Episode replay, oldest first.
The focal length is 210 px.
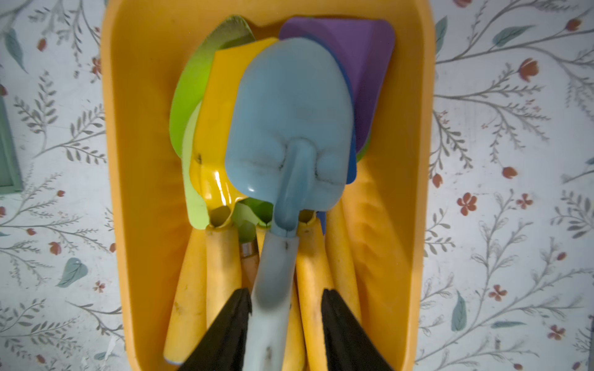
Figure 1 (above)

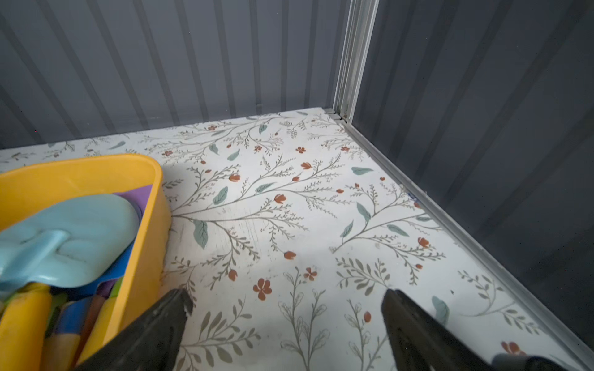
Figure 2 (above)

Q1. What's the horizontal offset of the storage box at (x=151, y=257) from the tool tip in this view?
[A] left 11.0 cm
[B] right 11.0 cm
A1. A

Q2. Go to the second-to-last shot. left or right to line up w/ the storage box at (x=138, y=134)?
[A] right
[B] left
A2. B

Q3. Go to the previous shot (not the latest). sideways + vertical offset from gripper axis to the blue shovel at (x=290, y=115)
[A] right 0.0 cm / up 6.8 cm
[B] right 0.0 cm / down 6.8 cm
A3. A

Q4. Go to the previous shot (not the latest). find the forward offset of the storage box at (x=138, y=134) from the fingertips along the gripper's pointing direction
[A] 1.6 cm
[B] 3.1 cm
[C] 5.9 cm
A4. C

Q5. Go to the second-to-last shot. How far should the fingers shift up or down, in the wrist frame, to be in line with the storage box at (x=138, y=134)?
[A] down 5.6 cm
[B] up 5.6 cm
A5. B

